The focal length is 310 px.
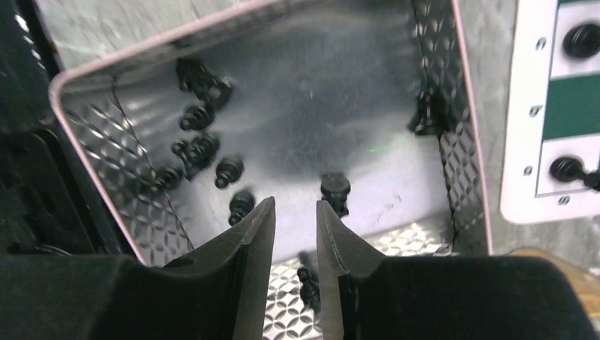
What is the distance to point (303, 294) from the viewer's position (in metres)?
0.208

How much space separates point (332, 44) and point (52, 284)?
16.0cm

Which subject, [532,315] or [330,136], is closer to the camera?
[532,315]

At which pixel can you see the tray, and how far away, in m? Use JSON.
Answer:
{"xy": [92, 134], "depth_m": 0.147}

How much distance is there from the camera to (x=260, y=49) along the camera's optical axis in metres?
0.166

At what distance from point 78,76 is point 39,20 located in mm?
75

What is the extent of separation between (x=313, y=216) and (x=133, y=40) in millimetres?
147

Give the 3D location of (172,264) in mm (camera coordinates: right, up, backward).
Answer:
(-31, -22, -70)

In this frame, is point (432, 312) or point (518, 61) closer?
point (432, 312)

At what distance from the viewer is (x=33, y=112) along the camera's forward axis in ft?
0.586

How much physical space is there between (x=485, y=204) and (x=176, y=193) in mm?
174

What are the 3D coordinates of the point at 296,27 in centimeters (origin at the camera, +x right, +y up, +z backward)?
(-0.5, 7.4, -16.2)

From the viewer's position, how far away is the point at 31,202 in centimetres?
19.0

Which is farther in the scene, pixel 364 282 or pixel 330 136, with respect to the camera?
pixel 330 136

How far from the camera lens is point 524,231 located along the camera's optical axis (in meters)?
0.208

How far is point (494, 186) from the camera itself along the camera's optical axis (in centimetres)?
19.6

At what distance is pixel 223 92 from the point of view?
0.163 meters

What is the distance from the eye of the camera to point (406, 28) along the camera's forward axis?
0.533 ft
